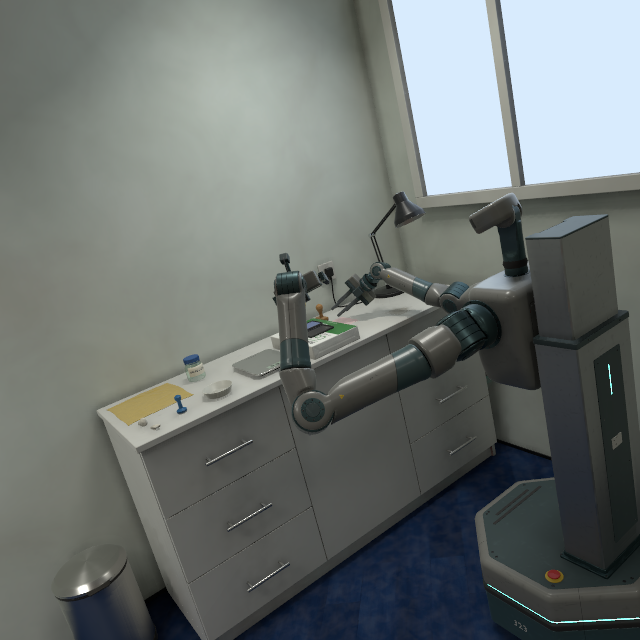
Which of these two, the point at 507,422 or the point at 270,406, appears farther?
the point at 507,422

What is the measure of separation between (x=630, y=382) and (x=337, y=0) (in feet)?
6.455

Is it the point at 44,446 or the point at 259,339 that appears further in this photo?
the point at 259,339

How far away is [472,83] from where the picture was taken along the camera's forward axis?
2.172 m

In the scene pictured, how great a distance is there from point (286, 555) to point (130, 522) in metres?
0.631

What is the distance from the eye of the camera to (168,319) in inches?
86.73

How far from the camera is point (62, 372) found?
2.008 m

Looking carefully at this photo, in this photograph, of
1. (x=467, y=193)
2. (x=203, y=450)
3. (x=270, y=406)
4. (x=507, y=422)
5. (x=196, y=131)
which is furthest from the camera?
(x=507, y=422)

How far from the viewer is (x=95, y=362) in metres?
2.067

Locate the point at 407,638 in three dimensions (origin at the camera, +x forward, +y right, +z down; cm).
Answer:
(181.8, 27.7, 100.7)

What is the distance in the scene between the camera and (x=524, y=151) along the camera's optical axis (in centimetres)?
209.5

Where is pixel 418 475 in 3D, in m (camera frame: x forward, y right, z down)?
(2.369, 0.406, 0.641)

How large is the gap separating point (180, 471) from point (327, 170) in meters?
1.440

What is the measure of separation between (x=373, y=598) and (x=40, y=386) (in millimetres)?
1368

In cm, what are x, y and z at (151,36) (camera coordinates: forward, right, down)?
(206.3, -60.5, -101.8)

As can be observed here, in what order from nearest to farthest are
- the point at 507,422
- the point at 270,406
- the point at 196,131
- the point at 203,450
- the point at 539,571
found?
the point at 539,571, the point at 203,450, the point at 270,406, the point at 196,131, the point at 507,422

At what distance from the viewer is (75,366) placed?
203.0 cm

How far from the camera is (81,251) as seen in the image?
2.003 meters

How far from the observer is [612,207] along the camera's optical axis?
1.917 m

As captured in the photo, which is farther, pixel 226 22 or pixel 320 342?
pixel 226 22

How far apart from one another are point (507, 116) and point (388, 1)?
73.6 centimetres

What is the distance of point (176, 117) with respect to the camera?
2143mm

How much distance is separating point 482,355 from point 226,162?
1.289 meters
